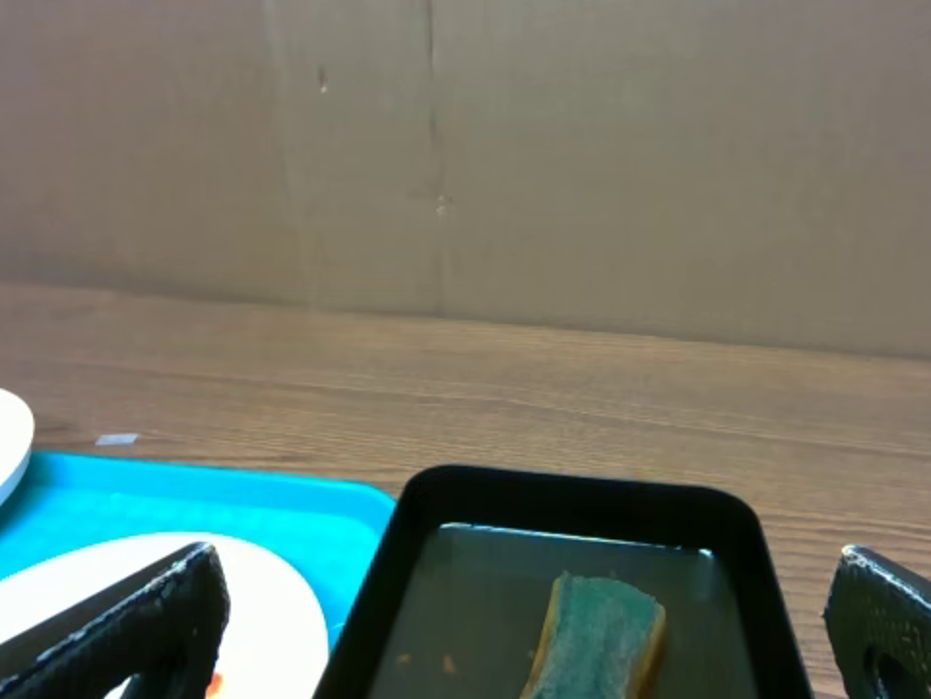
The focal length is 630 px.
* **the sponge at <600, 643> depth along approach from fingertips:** 119 mm
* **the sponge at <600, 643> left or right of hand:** right
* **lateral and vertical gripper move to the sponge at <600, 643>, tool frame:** 32 mm right and 154 mm down
